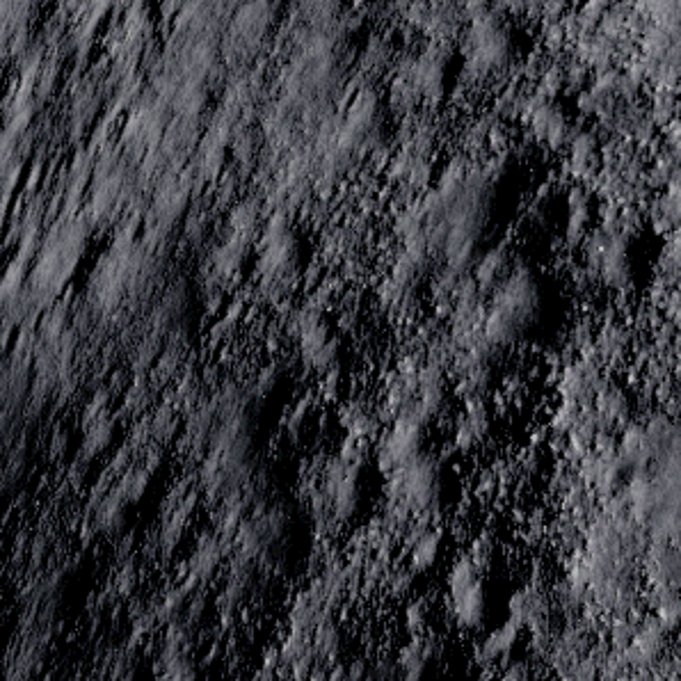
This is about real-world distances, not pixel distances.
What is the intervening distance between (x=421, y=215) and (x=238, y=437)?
12.7ft

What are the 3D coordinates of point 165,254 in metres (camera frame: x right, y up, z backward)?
(-2.83, 1.44, -12.32)

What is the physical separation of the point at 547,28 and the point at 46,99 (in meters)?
11.4

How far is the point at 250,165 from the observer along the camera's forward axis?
11820 millimetres

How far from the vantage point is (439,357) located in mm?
8711

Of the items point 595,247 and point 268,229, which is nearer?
point 595,247

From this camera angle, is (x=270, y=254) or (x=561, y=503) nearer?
(x=561, y=503)

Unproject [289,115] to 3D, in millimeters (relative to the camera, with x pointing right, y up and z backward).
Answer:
(-784, 3628, -11681)

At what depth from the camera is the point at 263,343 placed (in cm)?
1042

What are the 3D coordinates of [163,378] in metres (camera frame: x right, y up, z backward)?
(-2.64, -0.55, -11.48)

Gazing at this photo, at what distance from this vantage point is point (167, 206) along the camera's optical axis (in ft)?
41.5

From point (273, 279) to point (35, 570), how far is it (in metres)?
5.93

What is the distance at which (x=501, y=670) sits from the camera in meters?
7.20

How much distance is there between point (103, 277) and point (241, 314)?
359 centimetres

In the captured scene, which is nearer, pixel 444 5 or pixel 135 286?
pixel 444 5

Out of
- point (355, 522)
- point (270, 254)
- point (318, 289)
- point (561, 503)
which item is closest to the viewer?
point (561, 503)

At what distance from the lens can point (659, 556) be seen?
21.9ft

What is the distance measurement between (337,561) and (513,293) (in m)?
3.73

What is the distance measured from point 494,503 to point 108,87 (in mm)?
11689

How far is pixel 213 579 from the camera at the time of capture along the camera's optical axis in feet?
32.0

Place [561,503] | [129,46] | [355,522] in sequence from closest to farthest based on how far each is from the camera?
[561,503]
[355,522]
[129,46]

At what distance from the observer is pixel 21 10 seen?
1809 cm

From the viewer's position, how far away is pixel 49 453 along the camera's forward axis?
12.7 metres
